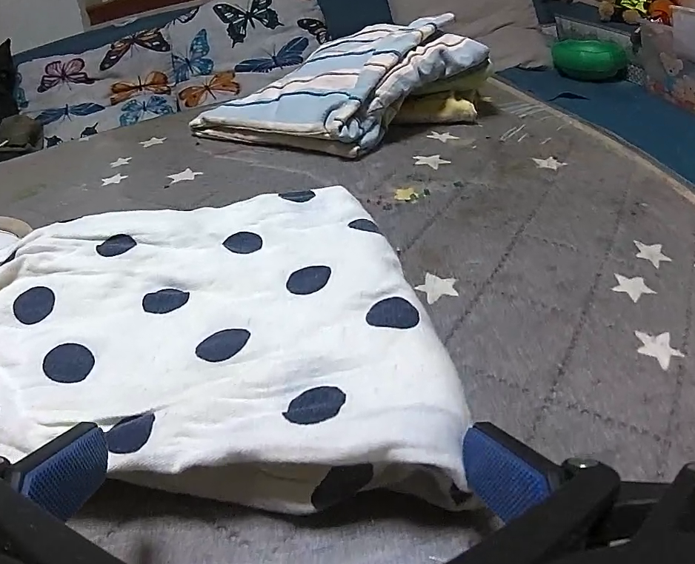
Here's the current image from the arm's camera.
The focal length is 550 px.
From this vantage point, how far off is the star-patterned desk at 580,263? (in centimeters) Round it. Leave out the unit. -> 27
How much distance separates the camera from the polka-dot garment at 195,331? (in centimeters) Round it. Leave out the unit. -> 21
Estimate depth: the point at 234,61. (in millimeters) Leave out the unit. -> 1771
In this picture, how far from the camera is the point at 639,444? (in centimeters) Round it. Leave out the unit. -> 17
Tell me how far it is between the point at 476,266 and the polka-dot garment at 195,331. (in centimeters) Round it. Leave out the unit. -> 15
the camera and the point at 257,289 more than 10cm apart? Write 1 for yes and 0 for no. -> 1
